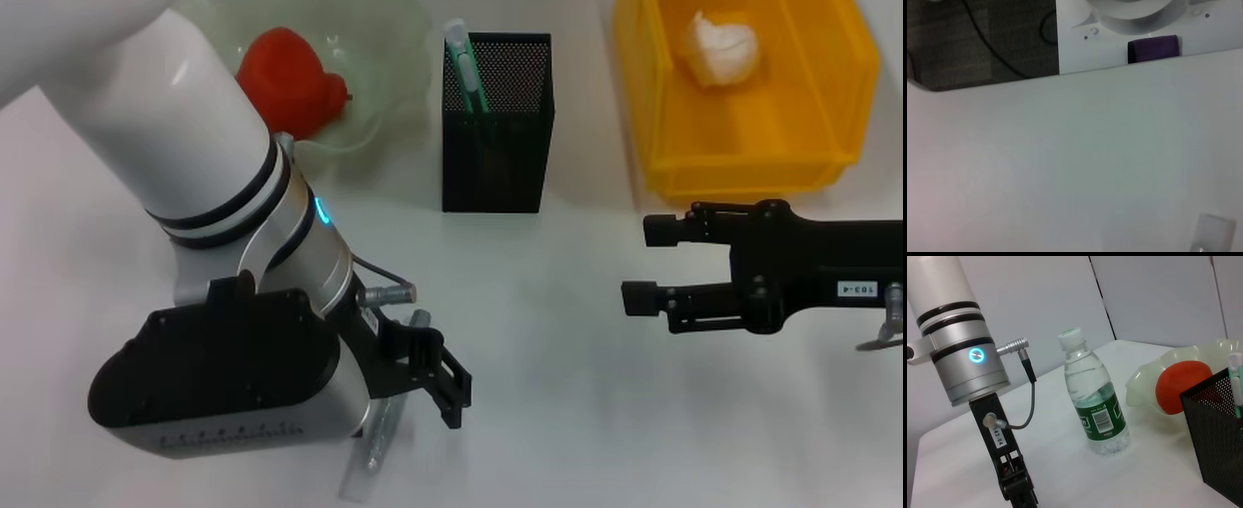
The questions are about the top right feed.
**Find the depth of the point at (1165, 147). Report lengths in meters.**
0.233 m

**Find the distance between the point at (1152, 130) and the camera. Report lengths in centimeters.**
23.6 cm

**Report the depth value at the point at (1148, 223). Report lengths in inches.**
9.1 in

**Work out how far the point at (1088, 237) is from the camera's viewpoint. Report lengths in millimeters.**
241 mm

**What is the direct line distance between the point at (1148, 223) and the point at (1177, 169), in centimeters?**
4.2 cm

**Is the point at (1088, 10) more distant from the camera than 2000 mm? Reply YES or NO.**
NO

